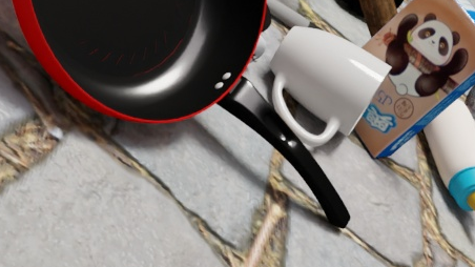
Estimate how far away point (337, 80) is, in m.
0.791
